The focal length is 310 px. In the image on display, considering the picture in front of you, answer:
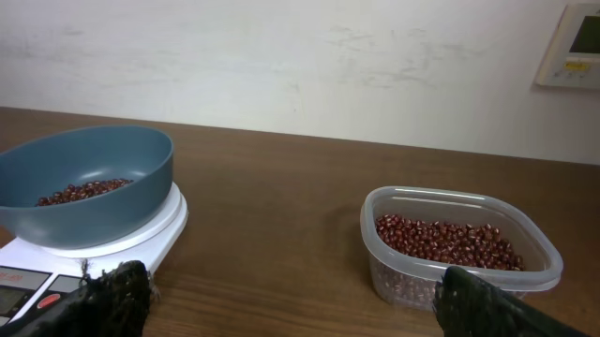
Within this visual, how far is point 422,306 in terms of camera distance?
0.275m

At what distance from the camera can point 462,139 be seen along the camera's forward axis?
58.9cm

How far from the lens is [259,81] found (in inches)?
23.24

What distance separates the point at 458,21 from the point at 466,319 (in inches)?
21.51

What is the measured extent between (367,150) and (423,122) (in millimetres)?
120

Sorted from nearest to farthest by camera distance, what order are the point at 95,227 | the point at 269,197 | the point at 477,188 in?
the point at 95,227
the point at 269,197
the point at 477,188

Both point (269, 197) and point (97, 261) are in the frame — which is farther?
point (269, 197)

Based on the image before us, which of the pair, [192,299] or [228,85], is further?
[228,85]

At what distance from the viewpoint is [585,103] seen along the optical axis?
527 millimetres

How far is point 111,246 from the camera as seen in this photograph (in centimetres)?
28.4

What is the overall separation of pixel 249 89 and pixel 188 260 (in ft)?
1.236

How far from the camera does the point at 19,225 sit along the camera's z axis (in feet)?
0.789

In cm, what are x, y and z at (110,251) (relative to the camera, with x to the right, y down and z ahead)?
(-17.7, 7.9, 28.6)

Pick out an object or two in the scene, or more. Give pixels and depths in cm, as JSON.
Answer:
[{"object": "scale", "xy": [123, 241], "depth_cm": 28.8}, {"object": "bowl", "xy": [84, 187], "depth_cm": 35.5}]

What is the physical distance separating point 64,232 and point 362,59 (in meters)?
0.495

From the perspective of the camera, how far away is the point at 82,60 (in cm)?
61.8

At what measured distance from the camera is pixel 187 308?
0.273 metres

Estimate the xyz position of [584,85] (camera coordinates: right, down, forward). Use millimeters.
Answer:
(479, -138, 503)
